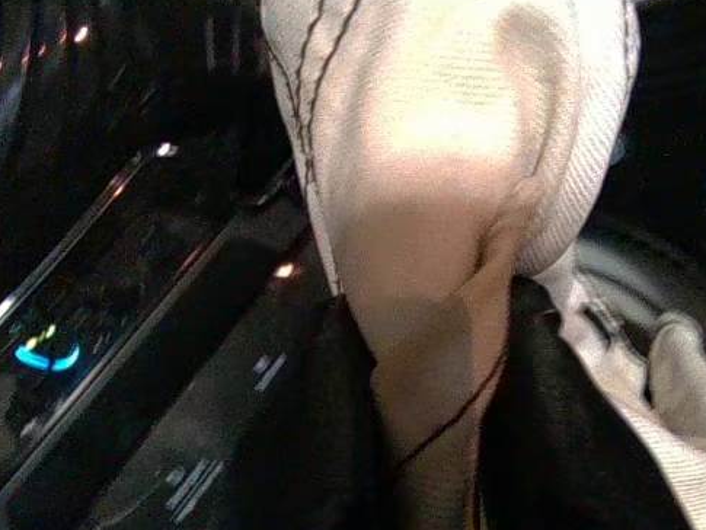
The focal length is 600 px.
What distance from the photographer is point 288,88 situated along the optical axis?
0.106 metres

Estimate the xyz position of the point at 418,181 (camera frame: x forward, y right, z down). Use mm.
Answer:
(74, 8, -10)

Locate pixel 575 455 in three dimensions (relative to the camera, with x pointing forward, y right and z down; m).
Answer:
(0.061, 0.023, 0.020)

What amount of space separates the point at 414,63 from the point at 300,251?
0.885 feet

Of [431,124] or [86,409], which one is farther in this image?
[86,409]

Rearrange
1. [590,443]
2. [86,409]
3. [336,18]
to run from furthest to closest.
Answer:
[86,409] → [336,18] → [590,443]

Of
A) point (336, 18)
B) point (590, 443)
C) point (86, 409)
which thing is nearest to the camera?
point (590, 443)

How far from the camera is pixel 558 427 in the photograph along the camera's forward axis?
0.061 m

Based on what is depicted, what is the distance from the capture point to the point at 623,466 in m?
0.060

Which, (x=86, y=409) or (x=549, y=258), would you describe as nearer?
(x=549, y=258)

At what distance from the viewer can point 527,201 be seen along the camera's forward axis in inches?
2.86

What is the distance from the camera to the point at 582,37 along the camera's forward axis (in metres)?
0.074

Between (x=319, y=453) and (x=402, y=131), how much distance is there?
4.1 centimetres

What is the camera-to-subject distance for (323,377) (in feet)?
0.211

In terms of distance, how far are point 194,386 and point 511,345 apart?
30.0 centimetres

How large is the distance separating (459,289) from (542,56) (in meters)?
0.032

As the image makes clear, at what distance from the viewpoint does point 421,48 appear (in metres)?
0.078

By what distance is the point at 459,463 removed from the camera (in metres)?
0.066

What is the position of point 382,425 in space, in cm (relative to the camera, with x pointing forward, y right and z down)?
(6.7, 0.3, 1.8)

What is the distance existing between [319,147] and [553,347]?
0.047 metres

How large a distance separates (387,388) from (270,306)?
0.282m

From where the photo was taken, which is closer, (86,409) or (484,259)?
(484,259)

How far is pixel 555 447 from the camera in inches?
2.40
